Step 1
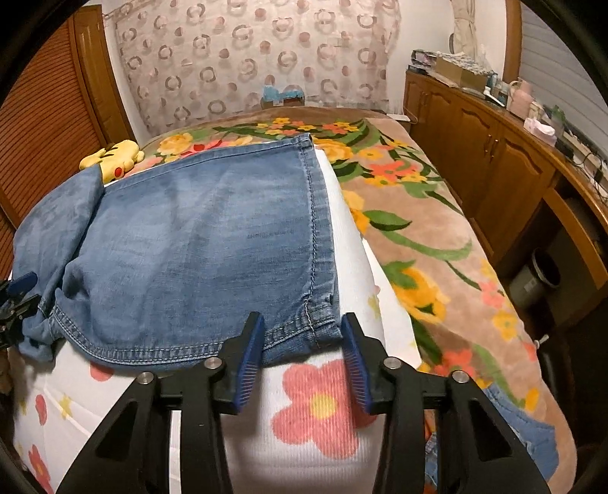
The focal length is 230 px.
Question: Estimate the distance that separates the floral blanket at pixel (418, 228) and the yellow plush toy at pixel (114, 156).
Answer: About 120.2 cm, straight-line.

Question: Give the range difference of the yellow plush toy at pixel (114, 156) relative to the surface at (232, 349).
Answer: About 67.4 cm further away.

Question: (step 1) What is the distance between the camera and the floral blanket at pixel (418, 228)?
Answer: Approximately 44.1 cm.

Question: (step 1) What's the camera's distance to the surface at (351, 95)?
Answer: It's roughly 145.3 cm from the lens.

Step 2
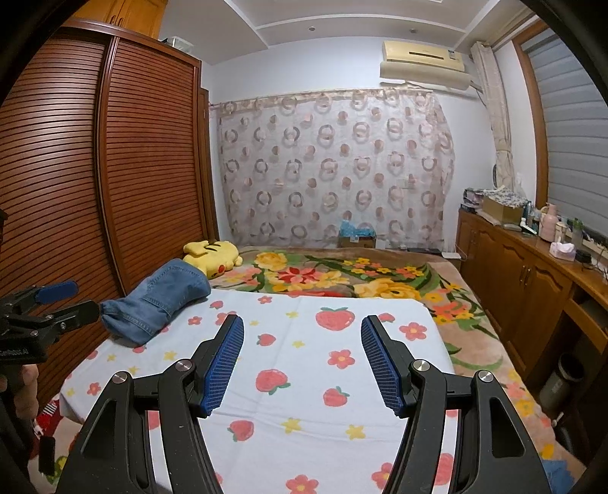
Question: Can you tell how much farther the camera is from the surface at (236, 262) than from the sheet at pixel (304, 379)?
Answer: Approximately 94.8 cm.

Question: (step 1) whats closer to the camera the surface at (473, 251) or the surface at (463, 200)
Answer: The surface at (473, 251) is closer.

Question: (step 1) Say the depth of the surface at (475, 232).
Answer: Depth: 101.2 cm.

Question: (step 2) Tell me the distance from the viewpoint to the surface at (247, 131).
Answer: Close to 196.7 cm.

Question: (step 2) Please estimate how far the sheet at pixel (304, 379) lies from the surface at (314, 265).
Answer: Roughly 102.4 cm in a straight line.

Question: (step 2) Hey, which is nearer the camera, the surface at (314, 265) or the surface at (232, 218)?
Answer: The surface at (314, 265) is closest.

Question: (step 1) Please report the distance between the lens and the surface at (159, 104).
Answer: That's 141.0 cm.

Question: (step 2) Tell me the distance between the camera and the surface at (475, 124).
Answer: Roughly 146.1 cm.

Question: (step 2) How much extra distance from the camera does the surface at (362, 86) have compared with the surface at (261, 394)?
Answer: By about 127.5 cm.

